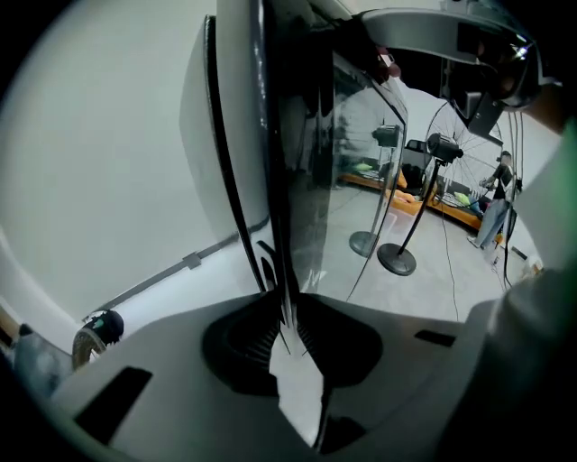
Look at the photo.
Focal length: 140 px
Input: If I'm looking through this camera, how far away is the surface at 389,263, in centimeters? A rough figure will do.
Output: 101 cm
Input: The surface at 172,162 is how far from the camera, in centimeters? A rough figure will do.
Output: 40 cm
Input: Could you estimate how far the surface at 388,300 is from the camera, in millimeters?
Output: 802 mm
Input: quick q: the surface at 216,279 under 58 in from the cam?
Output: yes
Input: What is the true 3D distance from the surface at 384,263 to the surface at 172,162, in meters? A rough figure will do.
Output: 1.55 m
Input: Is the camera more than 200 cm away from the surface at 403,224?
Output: no
